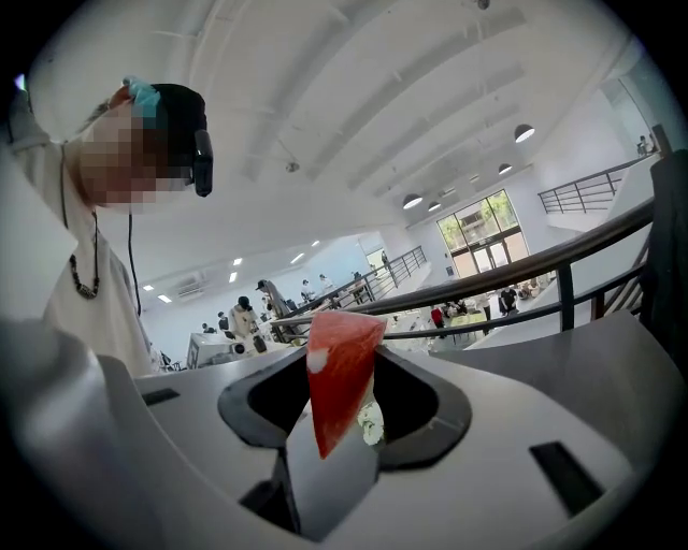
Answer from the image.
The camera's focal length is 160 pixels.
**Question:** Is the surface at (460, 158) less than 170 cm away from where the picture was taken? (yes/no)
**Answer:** no

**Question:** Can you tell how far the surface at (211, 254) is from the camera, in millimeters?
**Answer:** 2001 mm

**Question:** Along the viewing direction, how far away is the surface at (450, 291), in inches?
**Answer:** 24.9 in

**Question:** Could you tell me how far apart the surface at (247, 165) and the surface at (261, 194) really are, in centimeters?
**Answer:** 60.5 cm

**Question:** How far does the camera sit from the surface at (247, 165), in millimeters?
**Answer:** 2350 mm

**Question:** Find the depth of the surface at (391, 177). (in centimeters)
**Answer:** 462.4 cm

